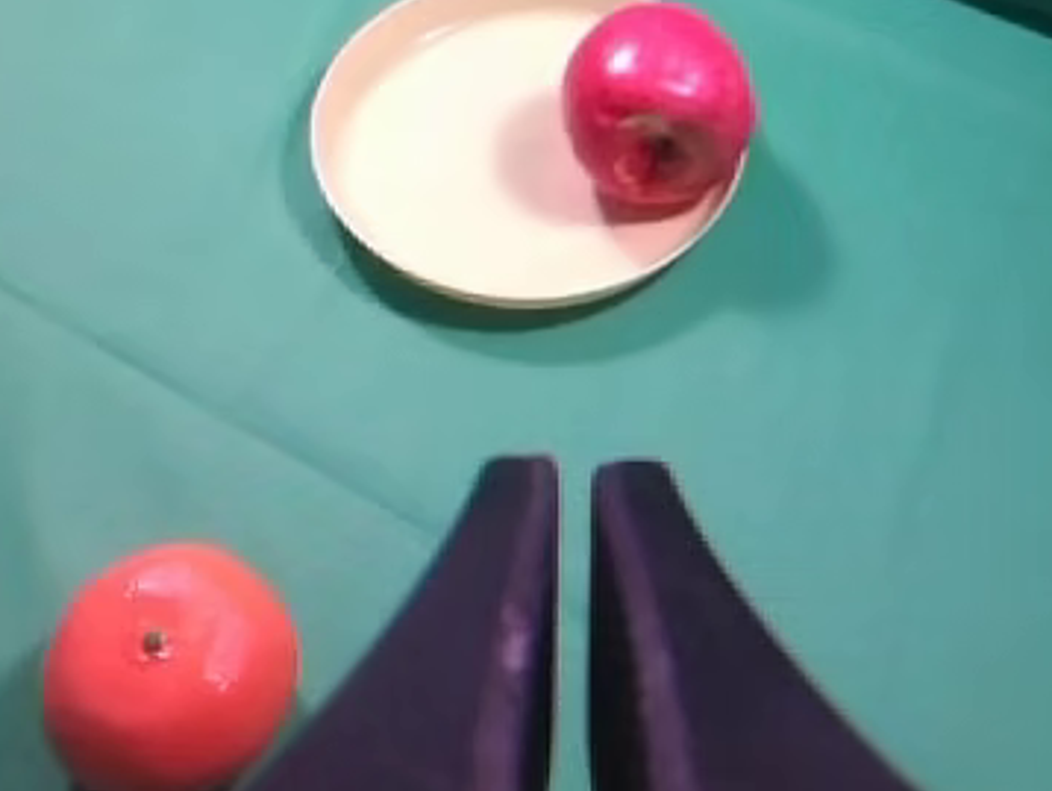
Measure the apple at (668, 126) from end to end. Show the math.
Real size ≈ 7.7 cm
Endpoints: (612, 13), (701, 192)
Size in pixels = √((701 − 612)² + (192 − 13)²) = 200 px
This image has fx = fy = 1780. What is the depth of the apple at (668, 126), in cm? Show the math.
Distance from the camera = focal length × real size / size in pixels = 1780 × 7.7 / 200 = 68.5 cm
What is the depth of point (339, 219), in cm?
70.3
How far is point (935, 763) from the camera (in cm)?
56.3
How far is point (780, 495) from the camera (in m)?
0.625
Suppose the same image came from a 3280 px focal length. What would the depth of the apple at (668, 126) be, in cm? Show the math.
Distance from the camera = focal length × real size / size in pixels = 3280 × 7.7 / 200 = 126.3 cm
